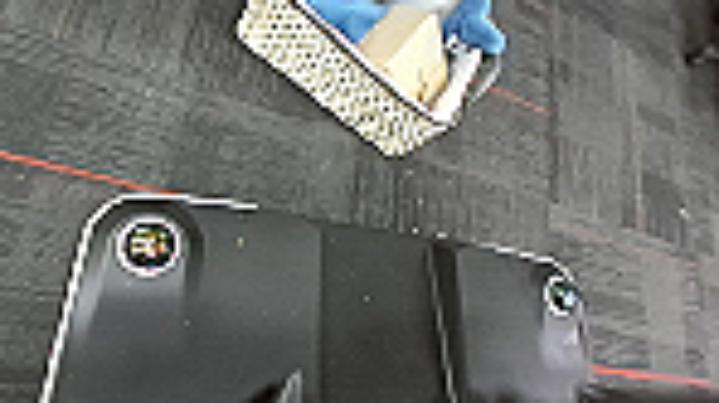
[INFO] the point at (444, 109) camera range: 773 millimetres
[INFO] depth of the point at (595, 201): 1174 millimetres
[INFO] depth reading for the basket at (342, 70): 732 millimetres
